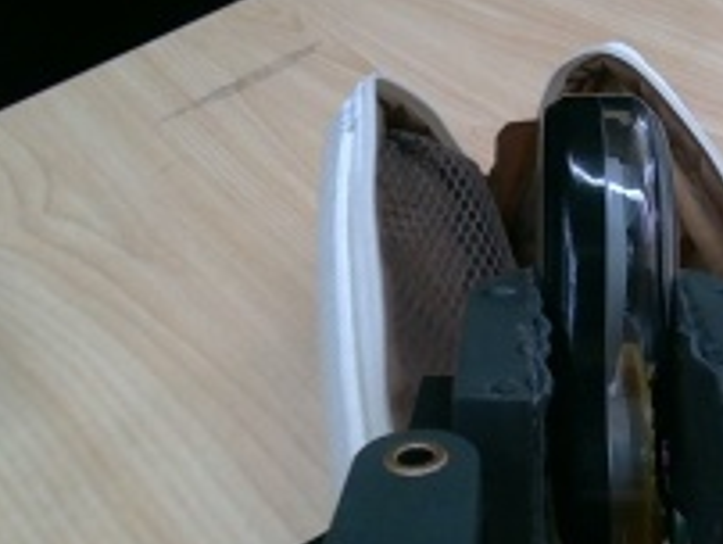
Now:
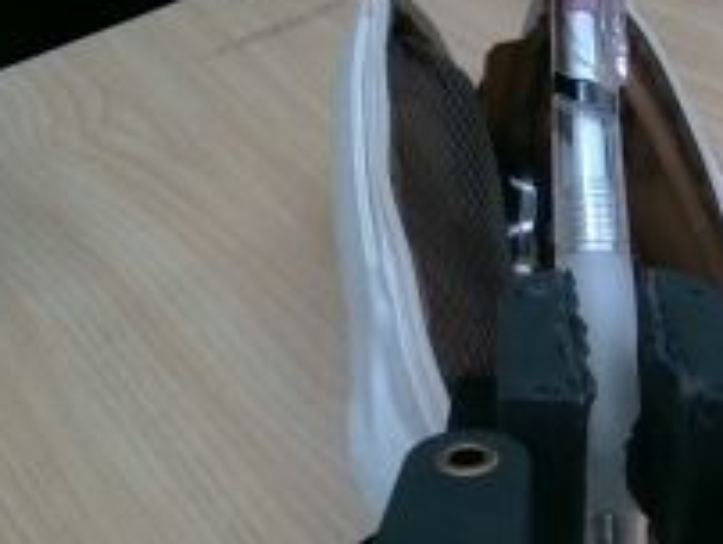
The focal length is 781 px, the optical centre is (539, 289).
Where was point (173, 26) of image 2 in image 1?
[124, 84]
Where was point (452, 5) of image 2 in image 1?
[437, 47]
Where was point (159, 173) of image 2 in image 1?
[112, 273]
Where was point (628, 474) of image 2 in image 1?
on the gripper
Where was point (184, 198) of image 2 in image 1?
[143, 304]
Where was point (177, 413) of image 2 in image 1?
out of view
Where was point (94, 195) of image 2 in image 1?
[38, 303]
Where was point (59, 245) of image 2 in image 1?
out of view
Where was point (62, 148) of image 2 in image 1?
out of view
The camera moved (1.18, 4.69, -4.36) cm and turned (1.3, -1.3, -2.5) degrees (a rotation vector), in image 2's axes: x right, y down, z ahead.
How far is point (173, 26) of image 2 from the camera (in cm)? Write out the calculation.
Same point in image 1: (124, 84)
Lens distortion: small
With the camera's turn undone = (124, 84) rotated by (-1.3, 1.3, 2.5) degrees = (158, 88)
Shift in y = 88 - 26 = 62 px
Pixels from centre = 88 - 289 = -201 px
Depth = (focal length * move down - pixels from centre * move ahead) / shift = (781 * 4.69 - (-201) * (-4.36)) / 62 = (3662.89 - 876.36) / 62 = 2786.53 / 62 = 44.9 cm
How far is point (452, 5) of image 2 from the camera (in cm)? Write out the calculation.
Same point in image 1: (437, 47)
Lens distortion: small
With the camera's turn undone = (437, 47) rotated by (-1.3, 1.3, 2.5) degrees = (466, 63)
Shift in y = 63 - 5 = 58 px
Pixels from centre = 63 - 289 = -226 px
Depth = (focal length * move down - pixels from centre * move ahead) / shift = (781 * 4.69 - (-226) * (-4.36)) / 58 = (3662.89 - 985.36) / 58 = 2677.53 / 58 = 46.2 cm
